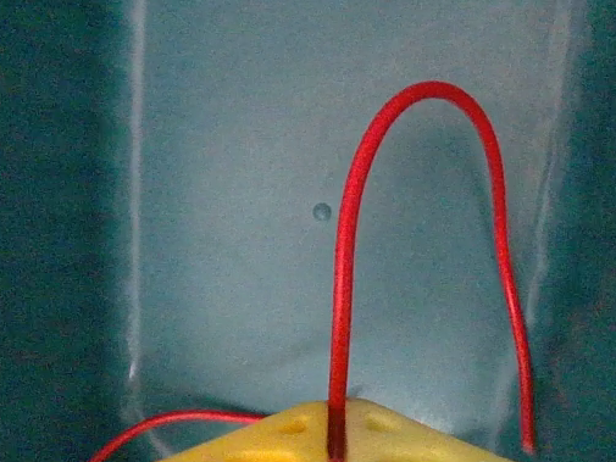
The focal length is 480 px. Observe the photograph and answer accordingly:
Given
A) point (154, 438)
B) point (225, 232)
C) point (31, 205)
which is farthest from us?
point (154, 438)

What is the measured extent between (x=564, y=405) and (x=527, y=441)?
24 mm

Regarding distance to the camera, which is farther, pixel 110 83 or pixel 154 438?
pixel 154 438

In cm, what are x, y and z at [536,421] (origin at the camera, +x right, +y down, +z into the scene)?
(6.6, 5.5, 13.3)

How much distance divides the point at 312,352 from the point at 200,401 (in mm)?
47

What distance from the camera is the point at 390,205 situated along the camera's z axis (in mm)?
144

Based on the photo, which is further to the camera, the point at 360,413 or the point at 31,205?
the point at 31,205

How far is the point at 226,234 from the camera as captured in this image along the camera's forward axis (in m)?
0.159

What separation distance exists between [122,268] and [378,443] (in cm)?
12.3

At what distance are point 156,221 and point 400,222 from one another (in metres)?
0.081

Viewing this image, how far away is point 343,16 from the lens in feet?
0.456

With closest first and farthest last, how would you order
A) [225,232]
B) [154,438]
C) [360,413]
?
[360,413], [225,232], [154,438]

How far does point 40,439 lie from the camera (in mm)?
148

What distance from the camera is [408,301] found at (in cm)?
14.7

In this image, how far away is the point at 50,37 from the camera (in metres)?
0.135

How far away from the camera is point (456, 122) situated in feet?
0.446

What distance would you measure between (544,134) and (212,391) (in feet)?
0.446

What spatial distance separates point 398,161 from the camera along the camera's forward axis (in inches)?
5.58

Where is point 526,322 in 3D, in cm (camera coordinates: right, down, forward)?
(6.5, 2.7, 13.8)

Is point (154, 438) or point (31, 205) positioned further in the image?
point (154, 438)

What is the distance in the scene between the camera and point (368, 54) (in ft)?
0.456

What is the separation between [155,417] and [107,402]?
1.8 centimetres

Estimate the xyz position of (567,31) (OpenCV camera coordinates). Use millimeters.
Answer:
(68, -53, 124)
